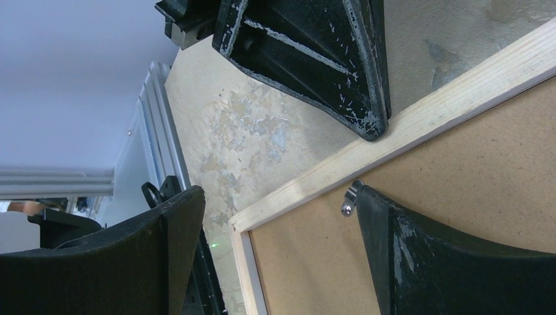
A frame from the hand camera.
In the photo, the brown backing board at (473, 178) is found to the right of the gripper.
The picture puts the brown backing board at (473, 178) at a depth of 11.8cm.
